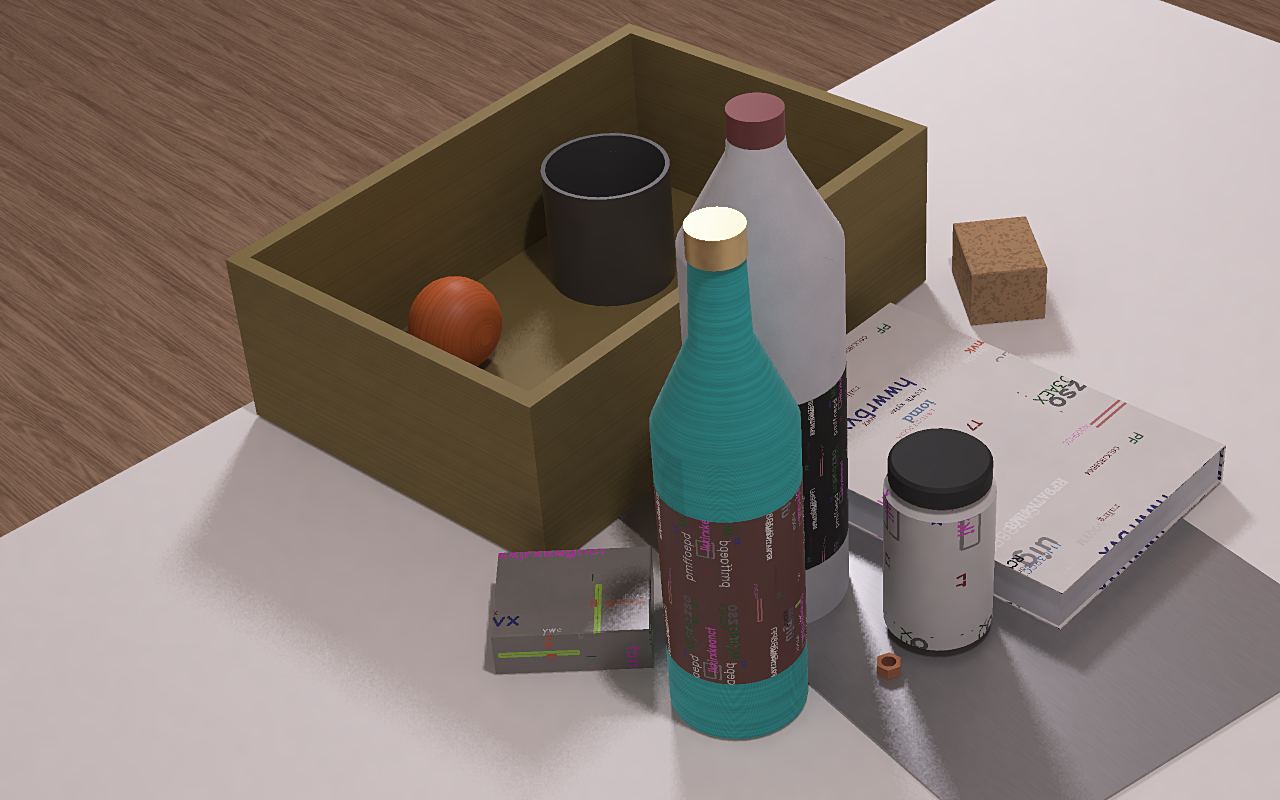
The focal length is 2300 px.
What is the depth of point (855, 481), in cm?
135.4
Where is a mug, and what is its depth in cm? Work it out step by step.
Location: (612, 230)
Opposite edges: (603, 134), (614, 305)
Size in pixels = sqrt((614 - 603)^2 + (305 - 134)^2) = 171 px
Real size ≈ 12.2 cm
Depth = focal length * real size / size in pixels = 2300 * 12.2 / 171 = 164.1 cm
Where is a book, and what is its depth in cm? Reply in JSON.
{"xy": [1045, 446], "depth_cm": 137.0}
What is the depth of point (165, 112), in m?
3.181
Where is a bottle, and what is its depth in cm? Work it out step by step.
Location: (729, 504)
Opposite edges: (653, 475), (801, 470)
Size in pixels = sqrt((801 - 653)^2 + (475 - 470)^2) = 148 px
Real size ≈ 7.4 cm
Depth = focal length * real size / size in pixels = 2300 * 7.4 / 148 = 115.0 cm
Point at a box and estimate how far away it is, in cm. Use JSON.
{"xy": [573, 610], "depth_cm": 127.8}
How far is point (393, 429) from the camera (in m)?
1.387
